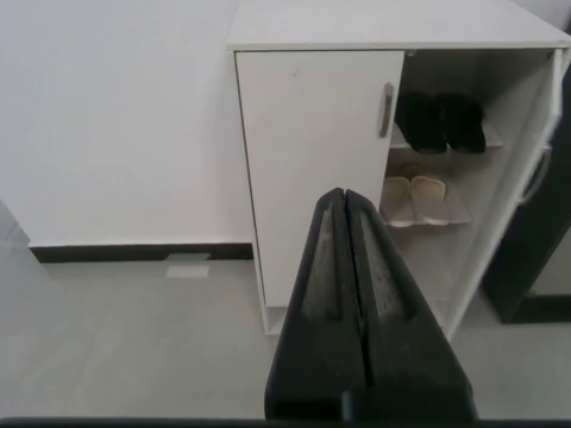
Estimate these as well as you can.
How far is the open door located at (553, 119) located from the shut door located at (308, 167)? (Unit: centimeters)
45.9
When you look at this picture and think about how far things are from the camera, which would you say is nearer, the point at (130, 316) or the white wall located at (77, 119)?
white wall located at (77, 119)
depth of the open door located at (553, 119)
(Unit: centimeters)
66.8
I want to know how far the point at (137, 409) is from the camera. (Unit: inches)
39.1
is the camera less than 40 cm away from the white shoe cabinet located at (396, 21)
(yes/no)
No.
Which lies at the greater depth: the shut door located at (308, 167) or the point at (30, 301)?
point at (30, 301)
